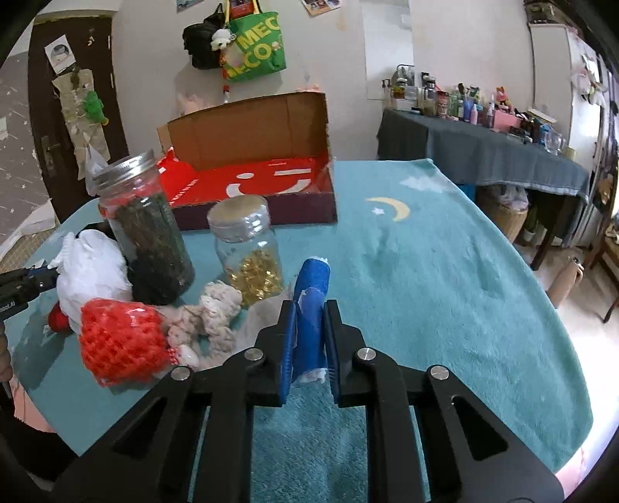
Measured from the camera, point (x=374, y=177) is 0.375 m away.
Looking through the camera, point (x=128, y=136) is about 1.310 m away.
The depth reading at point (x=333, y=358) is 0.076 m.
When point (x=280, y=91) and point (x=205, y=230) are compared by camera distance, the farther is point (x=280, y=91).
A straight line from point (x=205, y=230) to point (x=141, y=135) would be 1.704 m long.
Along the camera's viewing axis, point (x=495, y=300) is 0.153 m out.
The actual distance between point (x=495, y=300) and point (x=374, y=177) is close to 0.278 m.
